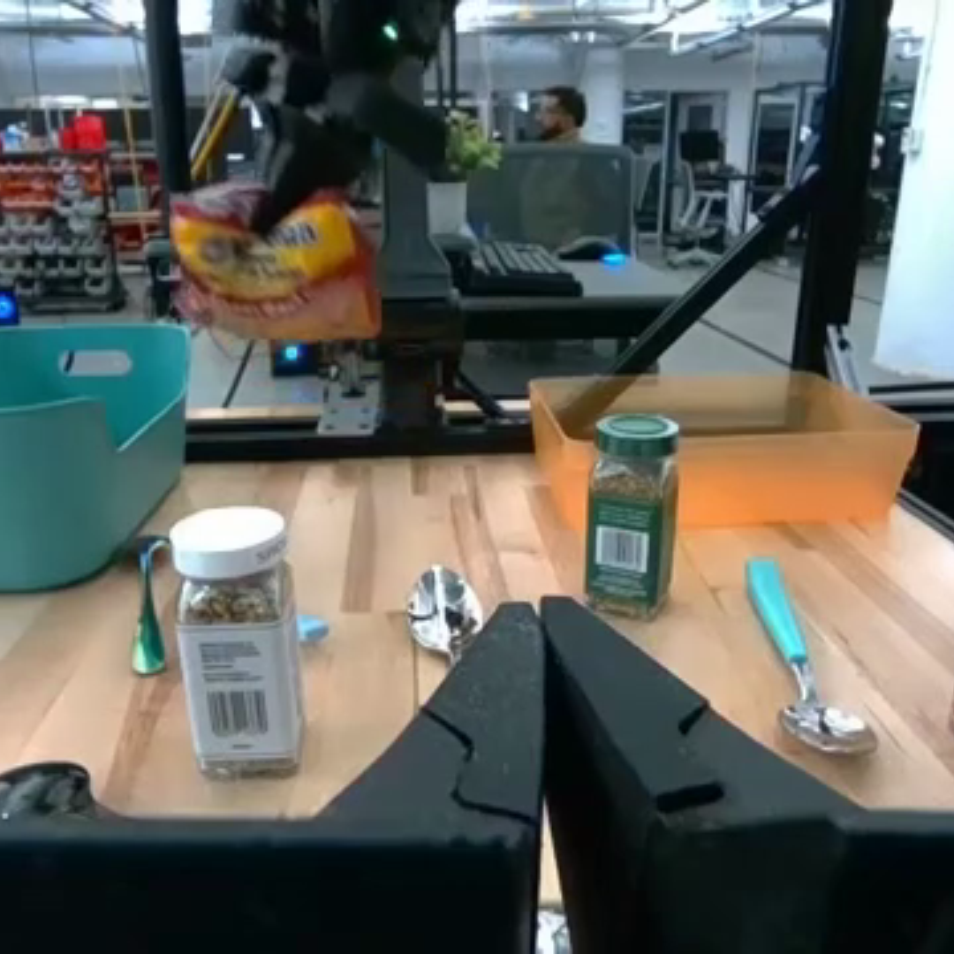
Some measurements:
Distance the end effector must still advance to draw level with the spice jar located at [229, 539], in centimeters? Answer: 20.6 cm
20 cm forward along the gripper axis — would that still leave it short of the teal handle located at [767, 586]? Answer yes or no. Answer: yes
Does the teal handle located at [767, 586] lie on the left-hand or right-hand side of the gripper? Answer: right
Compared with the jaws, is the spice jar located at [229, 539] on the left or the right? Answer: left
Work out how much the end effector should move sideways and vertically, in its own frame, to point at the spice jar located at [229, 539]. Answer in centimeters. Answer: left 9.7 cm and down 7.7 cm
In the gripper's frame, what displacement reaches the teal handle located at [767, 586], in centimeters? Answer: right 16.6 cm, down 16.3 cm and forward 33.9 cm
